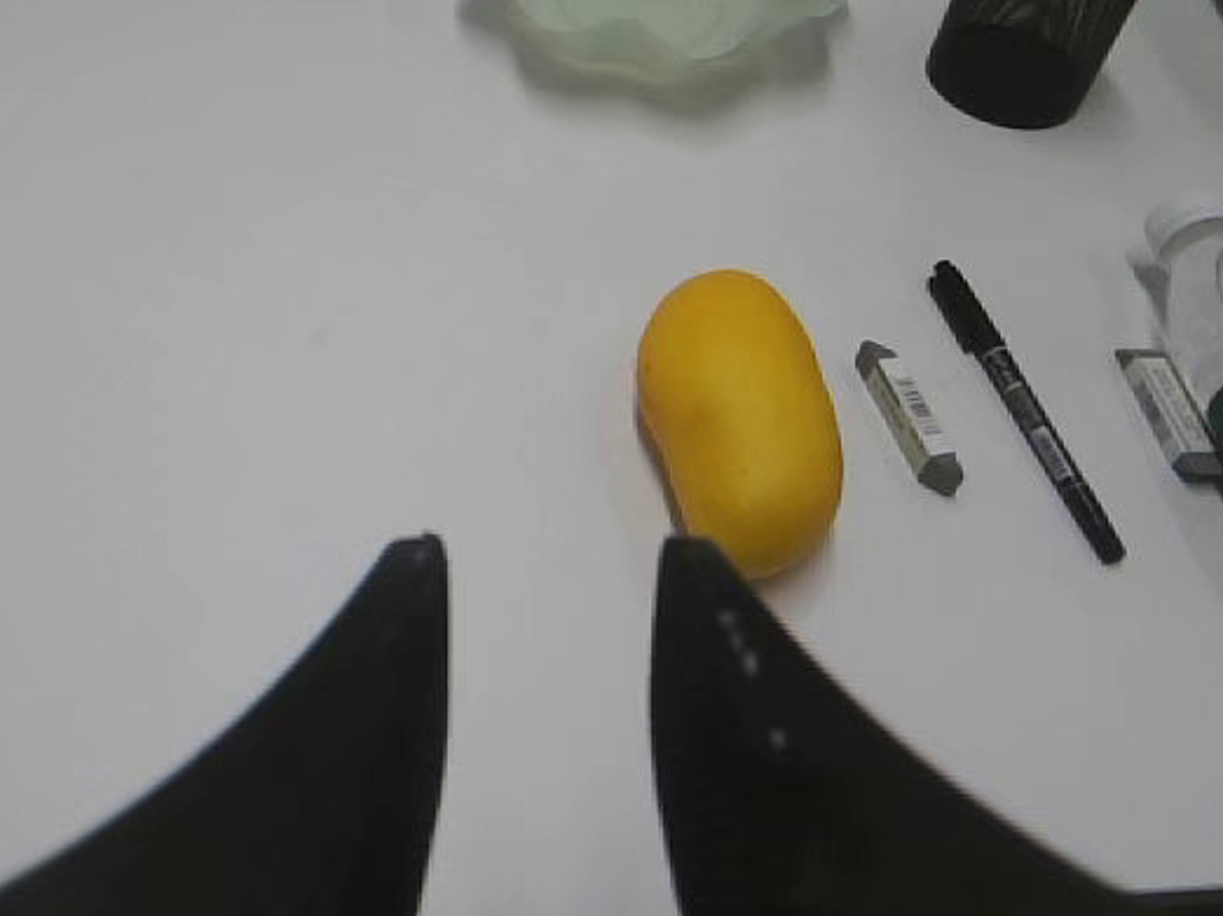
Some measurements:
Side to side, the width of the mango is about 6 cm.
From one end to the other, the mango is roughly 11 cm.
